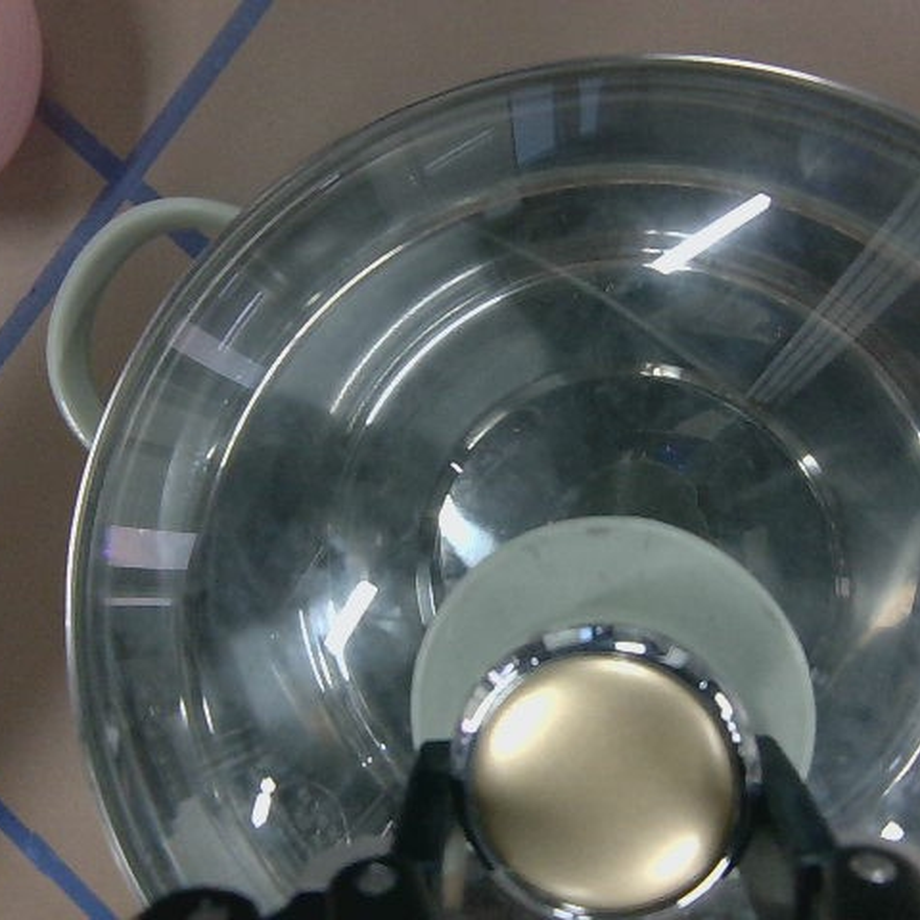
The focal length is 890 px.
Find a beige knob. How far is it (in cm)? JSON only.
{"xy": [604, 781], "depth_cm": 13.6}
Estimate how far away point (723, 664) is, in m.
0.161
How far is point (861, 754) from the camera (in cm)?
24.4
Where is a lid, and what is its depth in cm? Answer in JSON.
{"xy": [710, 298], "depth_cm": 23.8}
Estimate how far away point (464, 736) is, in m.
0.141
